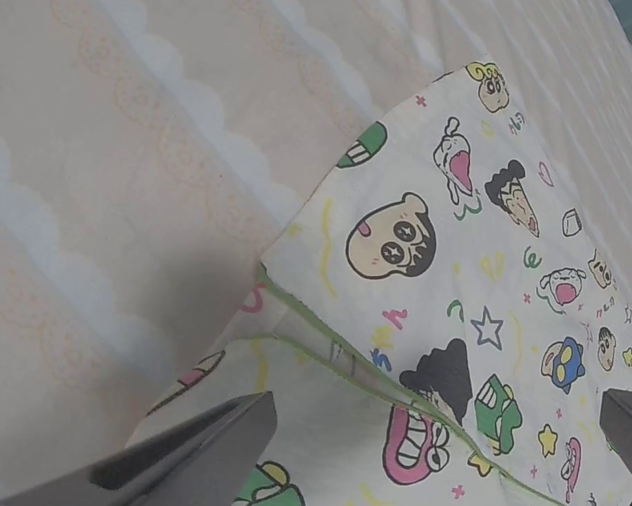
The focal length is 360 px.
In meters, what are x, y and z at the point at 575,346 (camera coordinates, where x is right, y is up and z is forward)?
(0.197, -0.079, 0.229)

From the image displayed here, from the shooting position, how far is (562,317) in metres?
0.228

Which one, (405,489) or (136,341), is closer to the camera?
(136,341)

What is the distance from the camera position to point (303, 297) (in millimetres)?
145

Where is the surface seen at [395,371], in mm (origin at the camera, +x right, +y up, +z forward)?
(33, -53, 155)

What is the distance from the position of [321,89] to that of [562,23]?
476 millimetres

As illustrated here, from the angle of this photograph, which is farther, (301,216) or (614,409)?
(301,216)

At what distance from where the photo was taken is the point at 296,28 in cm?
17.4

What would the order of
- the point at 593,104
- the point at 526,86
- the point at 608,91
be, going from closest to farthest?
the point at 526,86 < the point at 593,104 < the point at 608,91

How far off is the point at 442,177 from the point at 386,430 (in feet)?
0.442

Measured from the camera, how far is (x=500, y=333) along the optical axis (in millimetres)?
197

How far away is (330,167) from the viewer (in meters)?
0.169

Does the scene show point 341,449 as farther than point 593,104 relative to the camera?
No

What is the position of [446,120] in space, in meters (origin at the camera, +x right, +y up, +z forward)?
(0.076, 0.081, 0.199)

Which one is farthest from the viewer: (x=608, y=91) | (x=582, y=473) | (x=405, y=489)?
(x=608, y=91)

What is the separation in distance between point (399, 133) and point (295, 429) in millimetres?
149

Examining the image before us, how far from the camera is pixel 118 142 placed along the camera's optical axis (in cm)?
13.2

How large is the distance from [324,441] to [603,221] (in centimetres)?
36.8

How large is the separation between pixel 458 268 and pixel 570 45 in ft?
1.460

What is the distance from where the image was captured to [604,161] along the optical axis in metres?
0.344

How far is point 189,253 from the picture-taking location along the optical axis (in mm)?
137

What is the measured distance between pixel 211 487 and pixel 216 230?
9.1 centimetres

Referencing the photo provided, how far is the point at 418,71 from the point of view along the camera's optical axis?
8.18 inches
